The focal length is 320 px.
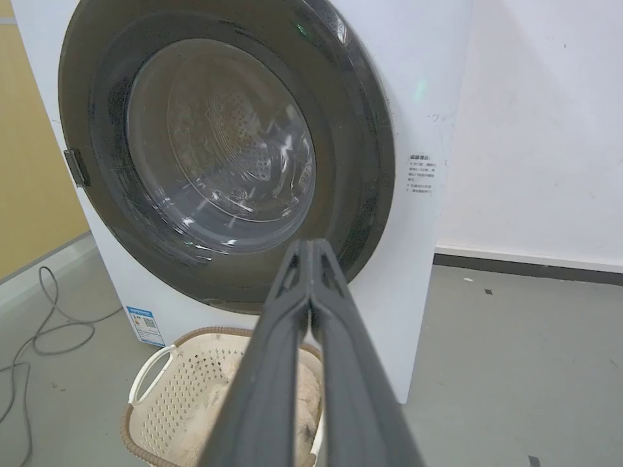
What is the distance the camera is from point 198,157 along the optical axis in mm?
502

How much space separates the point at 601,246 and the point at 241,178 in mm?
964

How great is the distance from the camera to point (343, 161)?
0.361 m

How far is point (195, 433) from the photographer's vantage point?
1.726 feet

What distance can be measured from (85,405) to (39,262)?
0.637 metres

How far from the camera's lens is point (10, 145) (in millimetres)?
877

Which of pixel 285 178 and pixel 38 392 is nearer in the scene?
pixel 285 178

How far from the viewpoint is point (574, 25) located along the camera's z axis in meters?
0.645

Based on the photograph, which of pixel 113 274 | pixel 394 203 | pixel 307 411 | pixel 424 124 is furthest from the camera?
pixel 113 274

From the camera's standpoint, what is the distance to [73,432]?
587 millimetres

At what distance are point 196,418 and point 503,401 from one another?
0.593 m

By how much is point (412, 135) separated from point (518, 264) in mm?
774

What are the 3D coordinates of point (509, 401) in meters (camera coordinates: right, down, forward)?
(0.386, 0.329, 0.617)

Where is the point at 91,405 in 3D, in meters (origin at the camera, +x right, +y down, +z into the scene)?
(-0.462, 0.360, 0.639)

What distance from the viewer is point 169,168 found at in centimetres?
51.4

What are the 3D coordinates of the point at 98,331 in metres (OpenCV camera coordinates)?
(-0.572, 0.264, 0.827)

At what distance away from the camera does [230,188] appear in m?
0.514

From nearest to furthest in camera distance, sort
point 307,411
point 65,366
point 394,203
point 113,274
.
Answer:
1. point 394,203
2. point 307,411
3. point 113,274
4. point 65,366

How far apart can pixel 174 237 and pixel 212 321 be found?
196mm

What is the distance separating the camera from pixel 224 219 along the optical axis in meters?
0.538

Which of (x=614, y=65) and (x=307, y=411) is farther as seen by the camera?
(x=614, y=65)

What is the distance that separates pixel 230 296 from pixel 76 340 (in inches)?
23.13
